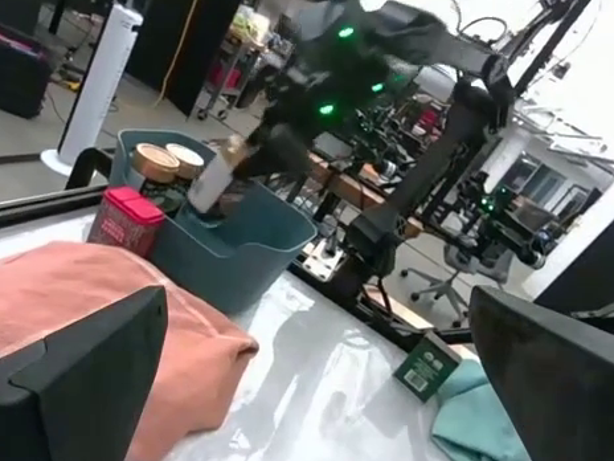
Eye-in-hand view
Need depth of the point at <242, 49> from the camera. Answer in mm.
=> 4917 mm
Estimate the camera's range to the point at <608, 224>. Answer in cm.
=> 369.6 cm
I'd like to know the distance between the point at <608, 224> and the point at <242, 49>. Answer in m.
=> 4.035 m
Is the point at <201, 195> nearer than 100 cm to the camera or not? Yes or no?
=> yes
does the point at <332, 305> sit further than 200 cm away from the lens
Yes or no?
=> no
